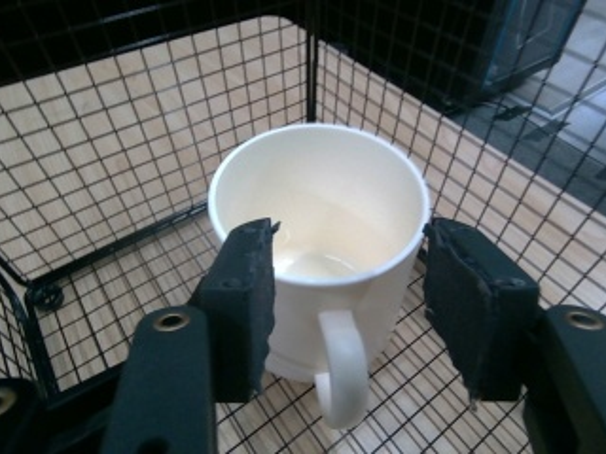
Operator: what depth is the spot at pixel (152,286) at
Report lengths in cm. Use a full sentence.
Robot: Relative to the camera, the spot at pixel (152,286) sits at a depth of 23.6 cm.
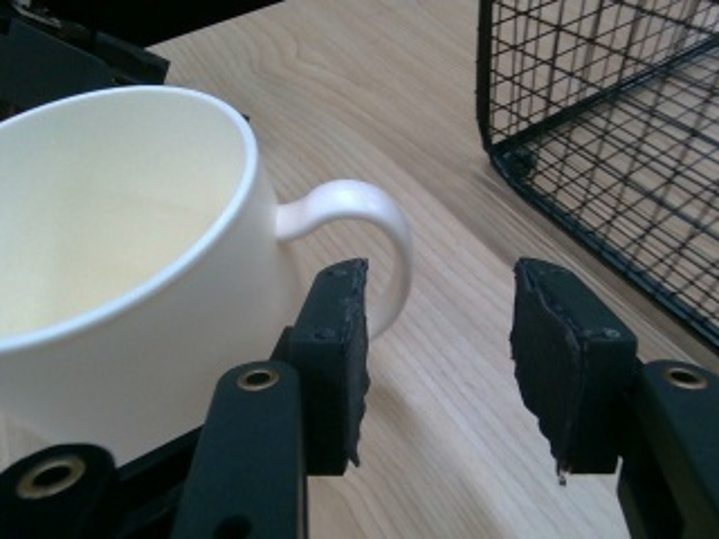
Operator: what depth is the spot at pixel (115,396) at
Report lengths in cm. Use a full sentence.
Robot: Relative to the camera, the spot at pixel (115,396) sits at a depth of 9.9 cm.
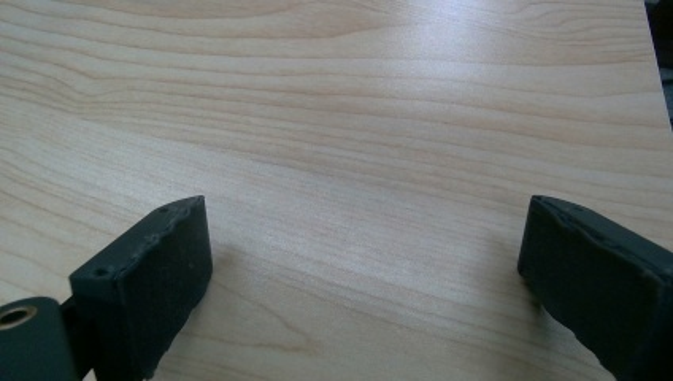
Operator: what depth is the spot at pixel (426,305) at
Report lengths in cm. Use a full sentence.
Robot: Relative to the camera, the spot at pixel (426,305) sits at a depth of 10.2 cm.
